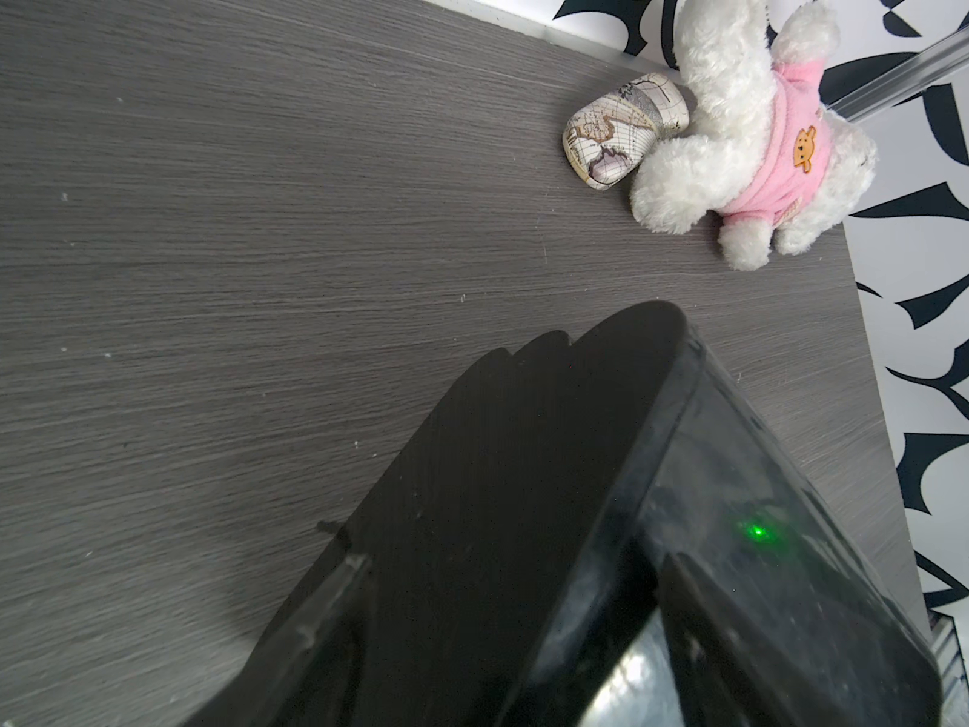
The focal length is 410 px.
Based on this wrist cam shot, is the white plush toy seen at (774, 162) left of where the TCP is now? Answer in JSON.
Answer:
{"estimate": false}
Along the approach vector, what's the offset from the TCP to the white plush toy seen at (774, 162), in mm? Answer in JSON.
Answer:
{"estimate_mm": 350}
